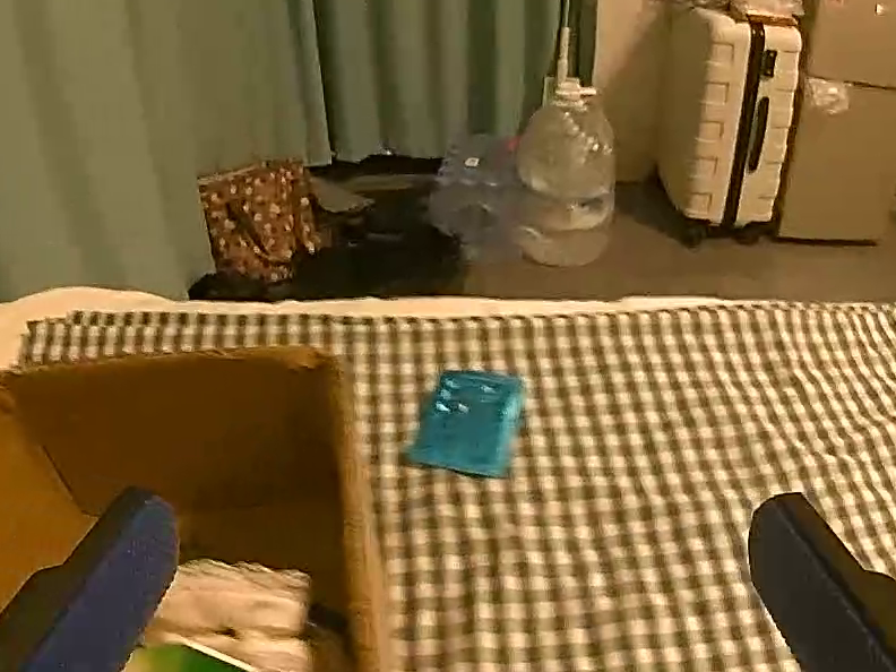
With columns numbered from the left edge, is the column shift that would bring the open cardboard box seen at (218, 429) to the centre negative or positive?

positive

Taking x to grow rightward, would the offset dx = x_object - x_centre for the open cardboard box seen at (218, 429) be negative or positive?

negative

